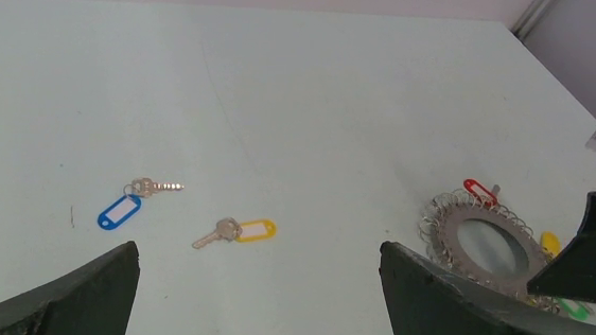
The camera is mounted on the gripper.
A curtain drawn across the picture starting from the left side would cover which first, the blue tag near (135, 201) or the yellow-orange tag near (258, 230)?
The blue tag
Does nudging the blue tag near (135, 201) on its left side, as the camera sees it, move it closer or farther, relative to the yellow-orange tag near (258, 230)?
Closer
